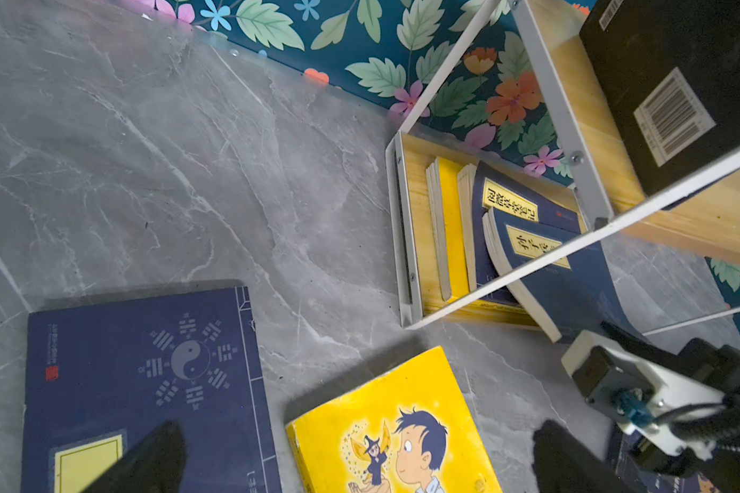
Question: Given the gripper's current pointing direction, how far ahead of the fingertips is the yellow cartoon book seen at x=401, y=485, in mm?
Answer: 100 millimeters.

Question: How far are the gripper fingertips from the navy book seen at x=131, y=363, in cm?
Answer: 19.8 centimeters.

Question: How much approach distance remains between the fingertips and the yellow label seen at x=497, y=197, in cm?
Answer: 26.8 centimeters.

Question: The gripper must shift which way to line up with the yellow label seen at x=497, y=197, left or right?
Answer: Right.

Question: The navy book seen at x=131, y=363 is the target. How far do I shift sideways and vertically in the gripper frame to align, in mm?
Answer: Left by 143 millimeters, down by 81 millimeters.

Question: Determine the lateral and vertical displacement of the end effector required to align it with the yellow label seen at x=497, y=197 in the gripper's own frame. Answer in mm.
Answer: Right by 138 millimeters, down by 36 millimeters.

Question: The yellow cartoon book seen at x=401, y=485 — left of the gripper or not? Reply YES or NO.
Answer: NO.

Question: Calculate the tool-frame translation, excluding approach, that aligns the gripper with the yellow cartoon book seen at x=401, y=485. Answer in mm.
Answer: Right by 33 millimeters, down by 189 millimeters.

